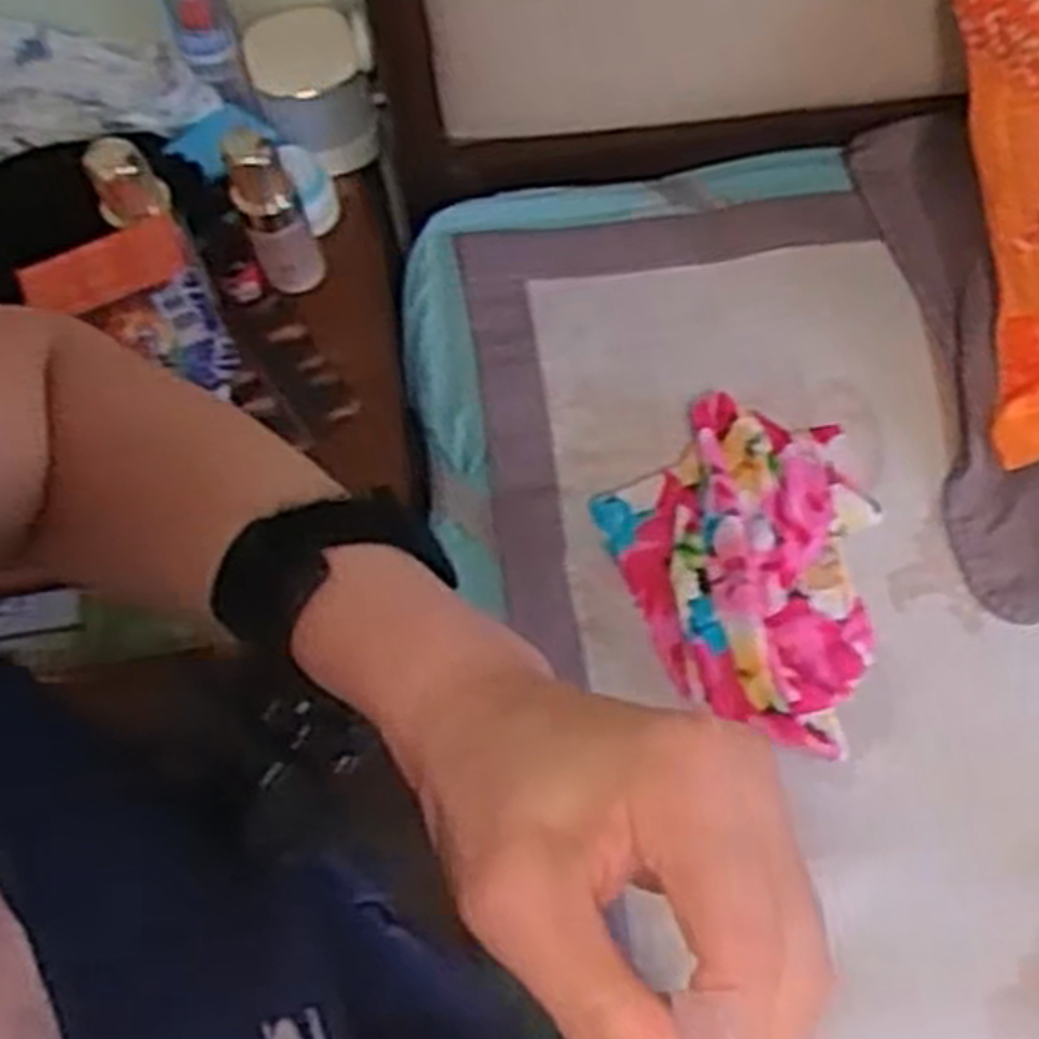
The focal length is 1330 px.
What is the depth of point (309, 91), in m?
1.040
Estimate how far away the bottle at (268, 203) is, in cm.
99.6
